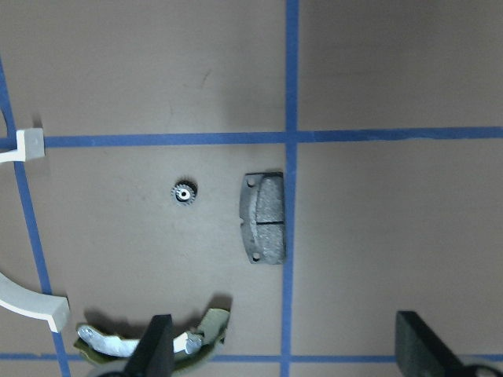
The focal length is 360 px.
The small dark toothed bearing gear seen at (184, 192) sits 33 cm from the camera.
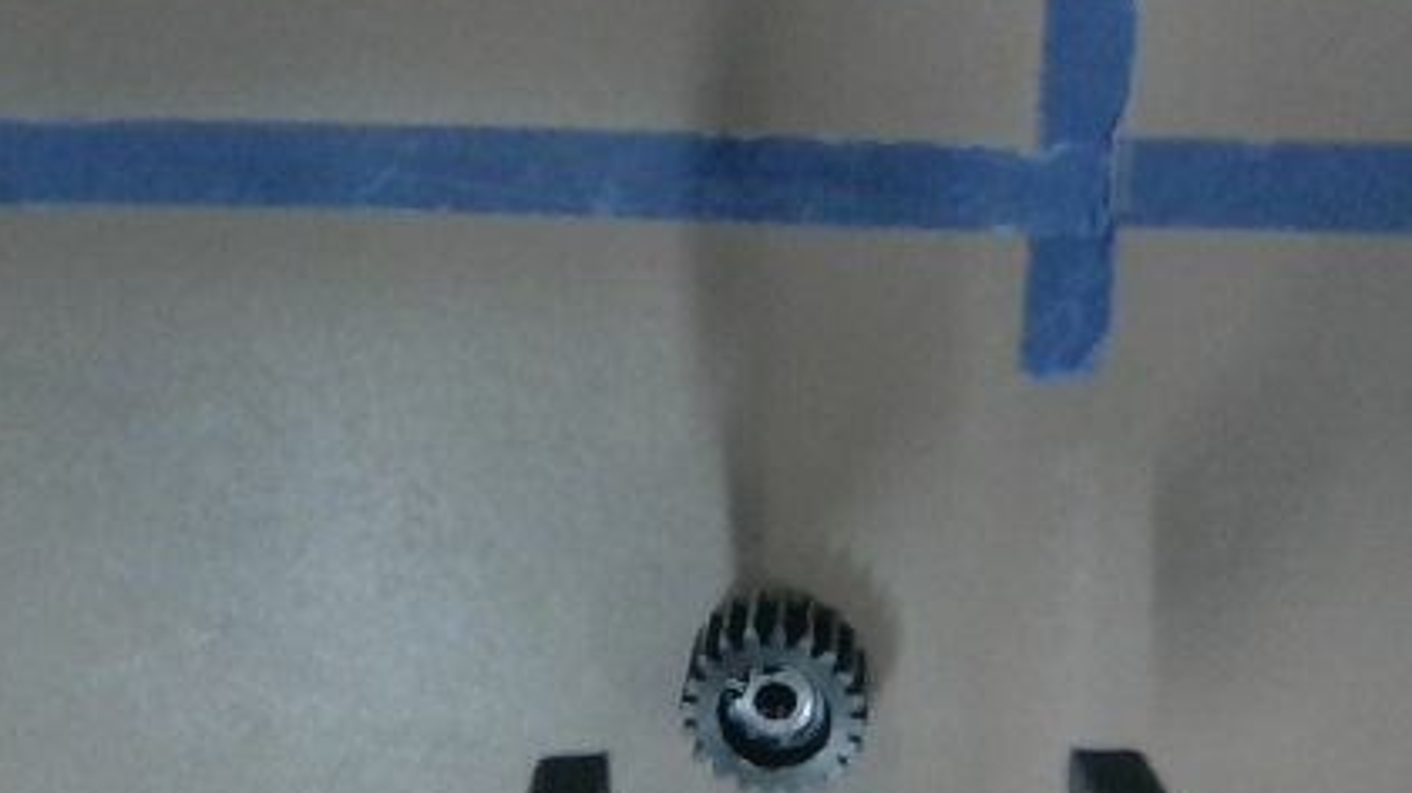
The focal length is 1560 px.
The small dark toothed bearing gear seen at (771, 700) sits 19 cm from the camera.
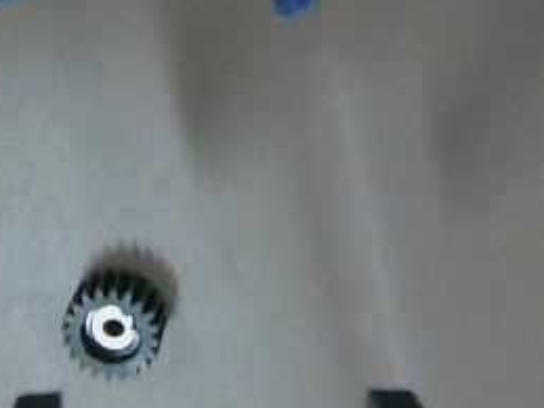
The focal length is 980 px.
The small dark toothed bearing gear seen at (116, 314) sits 22 cm from the camera.
